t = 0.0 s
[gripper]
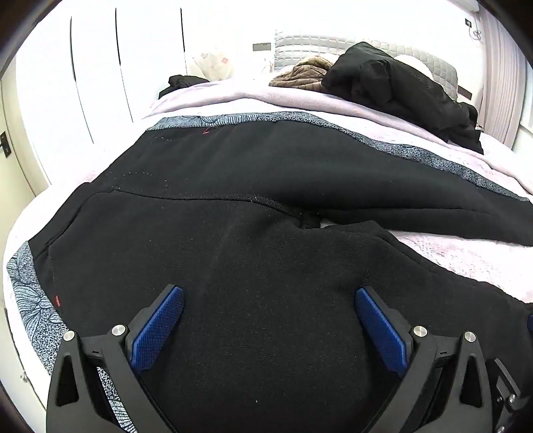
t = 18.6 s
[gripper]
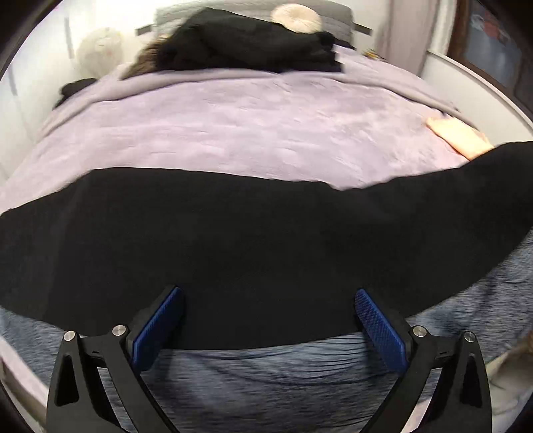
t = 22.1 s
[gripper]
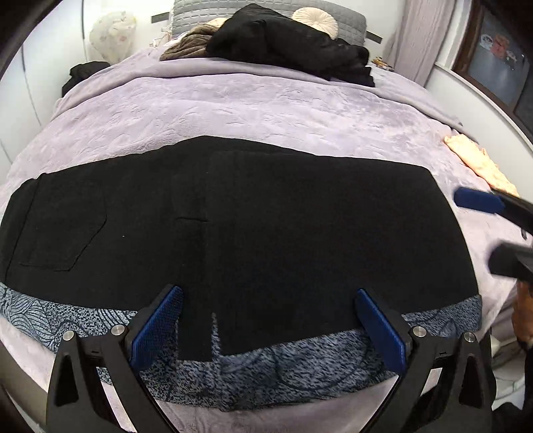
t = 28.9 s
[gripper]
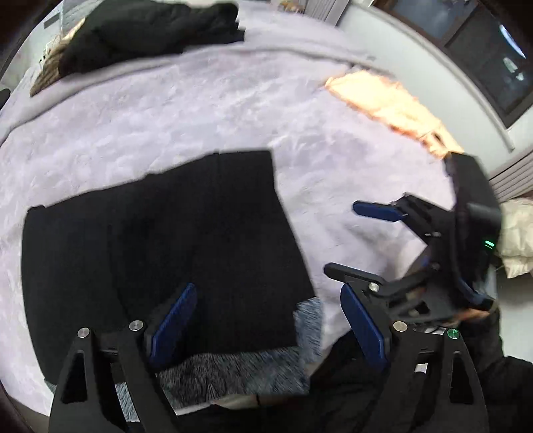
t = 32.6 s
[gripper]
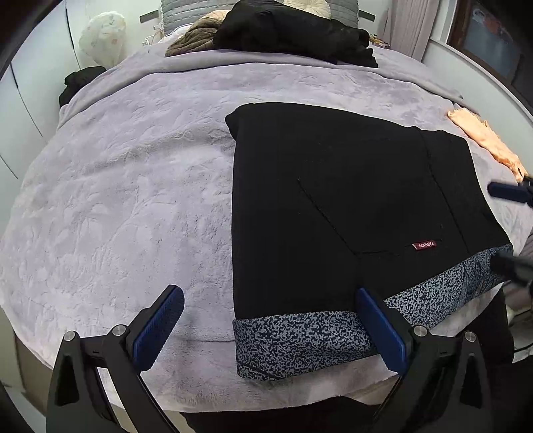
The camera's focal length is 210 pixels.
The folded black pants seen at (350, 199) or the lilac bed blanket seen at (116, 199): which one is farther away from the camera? The lilac bed blanket is the more distant one.
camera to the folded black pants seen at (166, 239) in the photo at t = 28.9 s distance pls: Roughly 171 mm from the viewpoint.
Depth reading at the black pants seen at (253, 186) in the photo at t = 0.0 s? Around 142 mm.
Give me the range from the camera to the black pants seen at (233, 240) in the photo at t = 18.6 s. 124 mm from the camera.
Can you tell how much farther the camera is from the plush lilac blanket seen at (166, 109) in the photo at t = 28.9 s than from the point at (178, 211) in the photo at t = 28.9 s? Roughly 51 mm farther from the camera.
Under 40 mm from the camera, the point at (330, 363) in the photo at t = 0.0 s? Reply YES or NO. NO
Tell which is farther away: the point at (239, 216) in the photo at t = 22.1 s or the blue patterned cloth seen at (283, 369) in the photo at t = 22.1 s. The point at (239, 216) in the photo at t = 22.1 s sits farther back.
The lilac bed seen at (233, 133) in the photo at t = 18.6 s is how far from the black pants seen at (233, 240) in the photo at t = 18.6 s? Around 135 mm, point to point.
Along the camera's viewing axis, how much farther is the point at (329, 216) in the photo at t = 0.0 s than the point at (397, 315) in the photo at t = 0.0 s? Around 70 mm, I think.
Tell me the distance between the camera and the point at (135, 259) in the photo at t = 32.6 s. Roughly 142 mm from the viewpoint.
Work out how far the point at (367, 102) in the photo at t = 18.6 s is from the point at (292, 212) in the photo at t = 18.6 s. I'd say 305 mm.
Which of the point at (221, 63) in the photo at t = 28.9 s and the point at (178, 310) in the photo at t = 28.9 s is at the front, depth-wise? The point at (178, 310) in the photo at t = 28.9 s is nearer.
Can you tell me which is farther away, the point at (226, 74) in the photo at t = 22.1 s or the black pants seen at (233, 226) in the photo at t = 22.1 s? It would be the point at (226, 74) in the photo at t = 22.1 s.
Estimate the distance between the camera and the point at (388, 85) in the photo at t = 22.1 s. Close to 462 mm.
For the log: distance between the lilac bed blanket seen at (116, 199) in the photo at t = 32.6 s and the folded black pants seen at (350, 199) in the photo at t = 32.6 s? They're about 216 mm apart.
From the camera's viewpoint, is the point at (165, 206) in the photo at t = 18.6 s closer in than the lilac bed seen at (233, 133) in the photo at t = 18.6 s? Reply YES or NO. YES
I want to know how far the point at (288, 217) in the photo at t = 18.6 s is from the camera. It's roughly 131 mm from the lens.
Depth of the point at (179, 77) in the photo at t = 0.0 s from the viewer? Roughly 983 mm from the viewpoint.
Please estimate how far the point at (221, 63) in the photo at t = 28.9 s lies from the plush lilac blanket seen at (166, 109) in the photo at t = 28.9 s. It's about 168 mm.
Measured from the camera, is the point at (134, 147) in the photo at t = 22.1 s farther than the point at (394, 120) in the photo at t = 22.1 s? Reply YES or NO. NO
